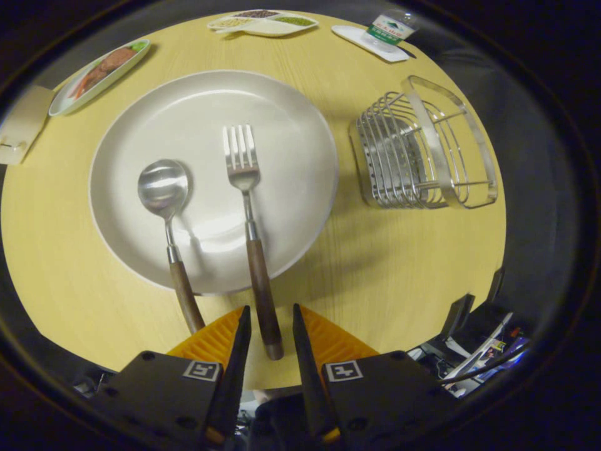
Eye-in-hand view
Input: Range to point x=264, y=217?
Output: 16.1 cm
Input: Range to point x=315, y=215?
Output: 15.1 cm
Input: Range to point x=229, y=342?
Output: 8.8 cm
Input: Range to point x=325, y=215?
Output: 14.6 cm
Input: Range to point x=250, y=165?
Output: 15.6 cm
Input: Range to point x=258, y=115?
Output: 15.6 cm
